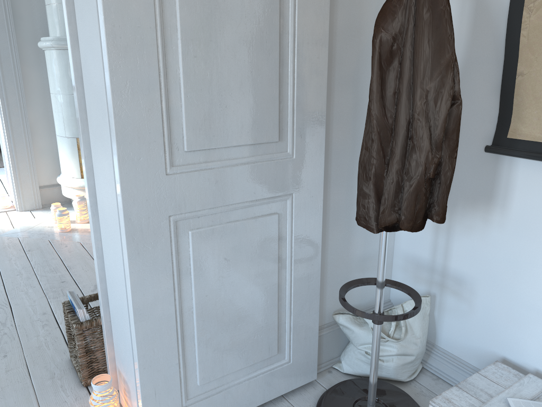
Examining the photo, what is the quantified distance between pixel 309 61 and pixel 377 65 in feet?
0.98

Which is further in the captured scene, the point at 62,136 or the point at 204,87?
the point at 62,136

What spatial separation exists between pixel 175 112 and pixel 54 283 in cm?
182

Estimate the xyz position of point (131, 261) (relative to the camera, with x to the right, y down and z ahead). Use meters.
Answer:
(-0.37, 0.13, 1.24)

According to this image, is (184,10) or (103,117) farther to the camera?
(103,117)

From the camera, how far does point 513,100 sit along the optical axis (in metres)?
1.45

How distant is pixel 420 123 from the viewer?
1160 mm

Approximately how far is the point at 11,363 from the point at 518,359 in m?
1.92

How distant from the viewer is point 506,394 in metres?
1.41

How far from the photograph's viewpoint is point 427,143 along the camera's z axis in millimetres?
1161

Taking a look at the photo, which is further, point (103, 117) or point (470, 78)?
point (470, 78)

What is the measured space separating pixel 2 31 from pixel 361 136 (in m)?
3.12

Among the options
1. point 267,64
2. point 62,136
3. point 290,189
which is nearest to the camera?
point 267,64

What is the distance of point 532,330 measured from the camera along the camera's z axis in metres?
1.54

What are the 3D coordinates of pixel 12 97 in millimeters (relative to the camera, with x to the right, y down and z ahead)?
(-2000, -890, 3638)

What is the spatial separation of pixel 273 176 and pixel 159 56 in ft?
1.58

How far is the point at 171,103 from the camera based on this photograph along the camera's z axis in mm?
1198

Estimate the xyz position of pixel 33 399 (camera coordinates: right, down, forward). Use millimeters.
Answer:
(-861, 680, 1702)

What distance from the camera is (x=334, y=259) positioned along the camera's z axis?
5.89 ft

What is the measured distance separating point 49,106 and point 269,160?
3117 mm

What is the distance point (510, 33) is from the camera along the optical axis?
4.60ft

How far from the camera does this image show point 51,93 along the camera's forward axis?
356cm

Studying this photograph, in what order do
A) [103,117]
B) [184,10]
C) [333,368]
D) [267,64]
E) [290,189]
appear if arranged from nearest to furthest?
[184,10]
[103,117]
[267,64]
[290,189]
[333,368]
